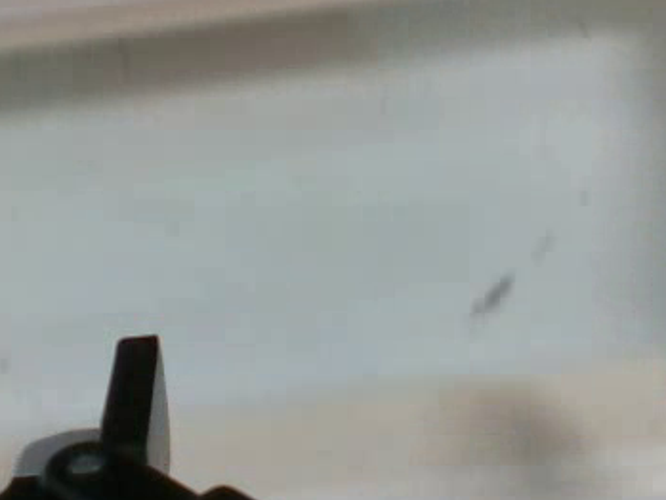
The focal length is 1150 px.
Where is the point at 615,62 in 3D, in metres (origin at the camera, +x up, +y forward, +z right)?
(0.067, 0.423, 0.100)

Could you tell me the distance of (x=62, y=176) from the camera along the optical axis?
40.5 centimetres

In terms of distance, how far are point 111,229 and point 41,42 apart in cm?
7.0

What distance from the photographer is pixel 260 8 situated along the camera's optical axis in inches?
15.79

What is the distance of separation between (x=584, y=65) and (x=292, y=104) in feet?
0.34

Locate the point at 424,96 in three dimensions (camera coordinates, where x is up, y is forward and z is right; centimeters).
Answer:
(5.6, 42.1, 3.3)

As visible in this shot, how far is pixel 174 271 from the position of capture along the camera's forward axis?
1.299 ft

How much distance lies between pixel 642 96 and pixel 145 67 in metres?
0.18

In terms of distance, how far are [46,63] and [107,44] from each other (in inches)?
0.93

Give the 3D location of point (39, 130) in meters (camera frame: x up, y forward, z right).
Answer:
(0.043, 0.410, -0.106)

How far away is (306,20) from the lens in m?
0.42

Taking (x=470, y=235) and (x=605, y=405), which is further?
(x=470, y=235)

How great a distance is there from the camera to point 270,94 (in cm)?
41.9

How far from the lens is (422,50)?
42.6 cm

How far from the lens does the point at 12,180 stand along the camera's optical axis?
1.325 ft

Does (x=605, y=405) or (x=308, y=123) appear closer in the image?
(x=605, y=405)

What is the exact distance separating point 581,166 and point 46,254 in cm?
18.9

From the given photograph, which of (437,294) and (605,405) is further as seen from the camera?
(437,294)

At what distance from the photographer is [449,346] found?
0.39 metres

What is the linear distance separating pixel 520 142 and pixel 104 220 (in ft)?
0.49

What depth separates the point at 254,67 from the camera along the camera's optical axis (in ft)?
1.38
